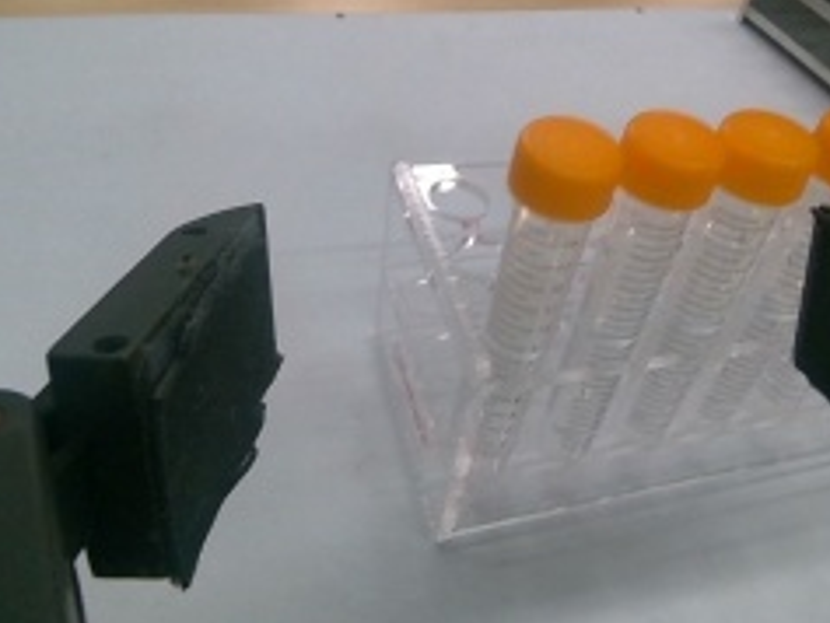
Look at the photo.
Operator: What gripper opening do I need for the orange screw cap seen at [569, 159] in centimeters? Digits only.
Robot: 1.9
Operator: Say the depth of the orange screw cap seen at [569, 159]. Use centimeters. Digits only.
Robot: 14.1
